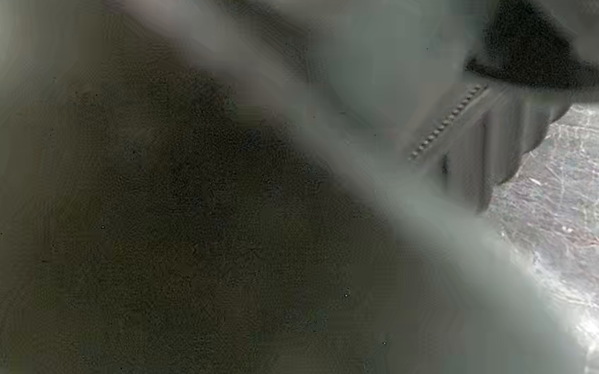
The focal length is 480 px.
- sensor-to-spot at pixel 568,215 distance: 21.2 cm
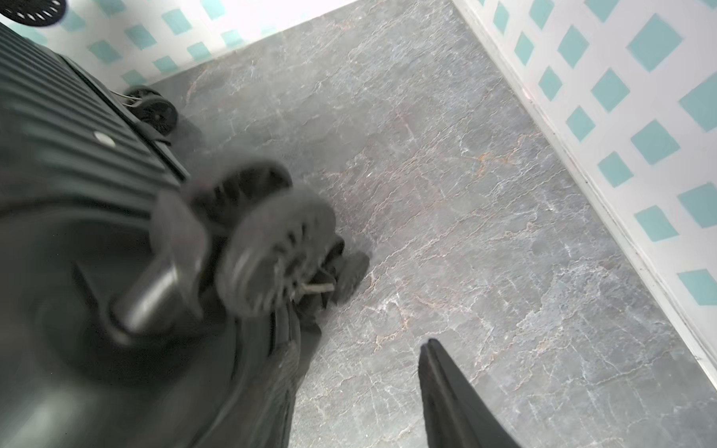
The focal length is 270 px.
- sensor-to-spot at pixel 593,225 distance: 26.7 cm
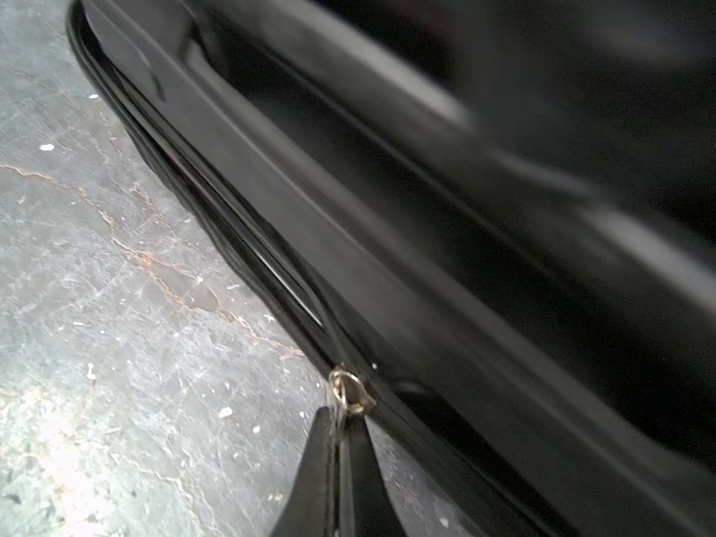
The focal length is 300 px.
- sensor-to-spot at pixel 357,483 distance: 6.8 cm
